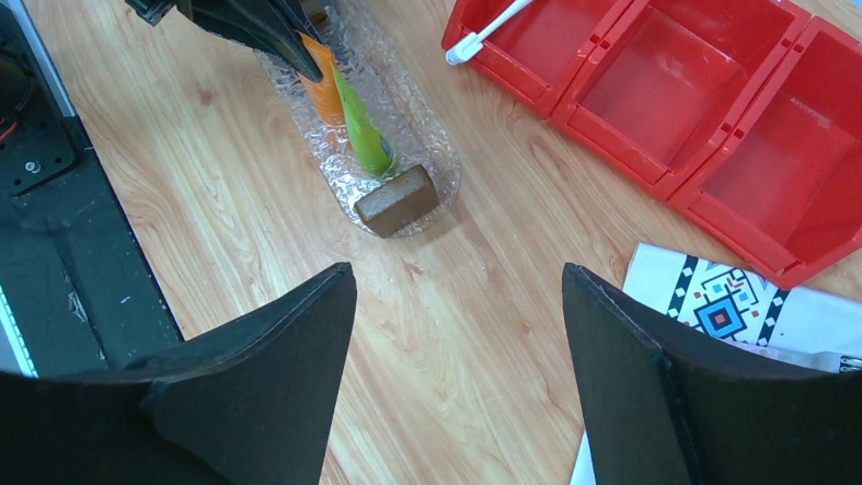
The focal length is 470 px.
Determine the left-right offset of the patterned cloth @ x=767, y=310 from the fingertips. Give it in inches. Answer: The lateral shift required before the jaws line up with the patterned cloth @ x=767, y=310 is 10.4 inches to the right.
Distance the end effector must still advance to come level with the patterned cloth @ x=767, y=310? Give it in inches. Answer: The fingertips would come level with the patterned cloth @ x=767, y=310 after a forward move of 4.4 inches.
